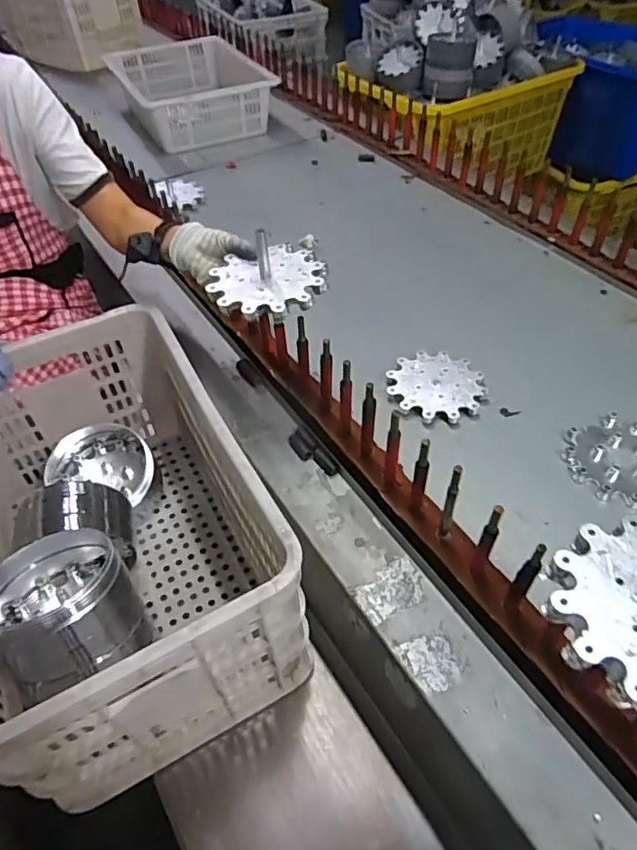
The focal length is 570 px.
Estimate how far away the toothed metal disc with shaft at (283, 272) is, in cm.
71.3
